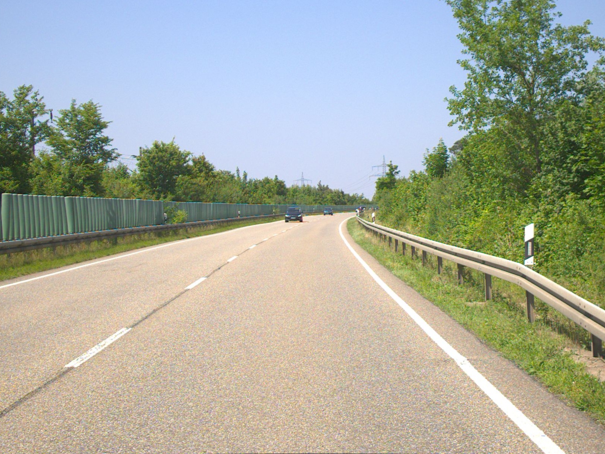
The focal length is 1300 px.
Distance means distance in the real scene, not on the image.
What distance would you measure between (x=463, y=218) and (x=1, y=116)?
17.9m

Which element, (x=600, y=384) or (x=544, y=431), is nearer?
(x=544, y=431)

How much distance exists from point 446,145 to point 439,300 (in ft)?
144

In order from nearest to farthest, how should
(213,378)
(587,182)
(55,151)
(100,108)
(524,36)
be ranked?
(213,378) → (587,182) → (524,36) → (55,151) → (100,108)

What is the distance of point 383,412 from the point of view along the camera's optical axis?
32.5 feet

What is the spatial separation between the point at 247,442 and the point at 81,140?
55592 mm

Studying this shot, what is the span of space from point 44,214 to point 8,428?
28.3 metres

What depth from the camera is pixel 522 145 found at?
36.4 m

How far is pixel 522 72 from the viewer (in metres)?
36.2

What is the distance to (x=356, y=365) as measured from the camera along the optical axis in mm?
12727

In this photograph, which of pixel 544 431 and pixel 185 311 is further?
pixel 185 311

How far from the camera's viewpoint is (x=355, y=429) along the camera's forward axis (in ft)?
29.7

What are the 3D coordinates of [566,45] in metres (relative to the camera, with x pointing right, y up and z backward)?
(7.11, 4.87, -34.90)

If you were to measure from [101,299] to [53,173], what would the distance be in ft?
103

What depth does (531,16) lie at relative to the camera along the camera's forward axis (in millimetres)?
35822

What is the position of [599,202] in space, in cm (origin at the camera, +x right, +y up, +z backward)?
(629, 50, -2742)

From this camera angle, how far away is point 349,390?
36.2ft

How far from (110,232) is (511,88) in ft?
55.1

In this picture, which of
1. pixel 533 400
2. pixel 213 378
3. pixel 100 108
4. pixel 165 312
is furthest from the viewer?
pixel 100 108

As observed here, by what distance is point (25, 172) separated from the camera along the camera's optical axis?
1910 inches

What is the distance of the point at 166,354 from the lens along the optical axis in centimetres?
1355

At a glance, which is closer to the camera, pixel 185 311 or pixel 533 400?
pixel 533 400

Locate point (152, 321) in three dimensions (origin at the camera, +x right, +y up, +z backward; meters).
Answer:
(-2.01, -1.26, -17.41)
